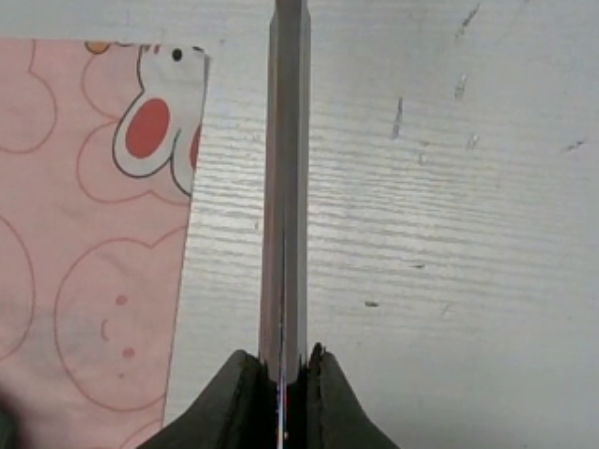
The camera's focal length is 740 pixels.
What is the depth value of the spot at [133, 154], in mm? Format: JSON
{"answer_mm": 281}
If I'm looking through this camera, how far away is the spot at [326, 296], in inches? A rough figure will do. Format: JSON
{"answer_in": 10}
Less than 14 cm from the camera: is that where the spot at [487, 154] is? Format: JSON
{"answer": false}
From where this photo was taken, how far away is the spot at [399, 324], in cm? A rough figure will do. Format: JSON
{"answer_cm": 26}
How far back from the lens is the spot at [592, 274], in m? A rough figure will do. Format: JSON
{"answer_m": 0.25}
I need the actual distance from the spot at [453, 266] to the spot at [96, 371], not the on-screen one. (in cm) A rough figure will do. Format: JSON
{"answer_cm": 14}
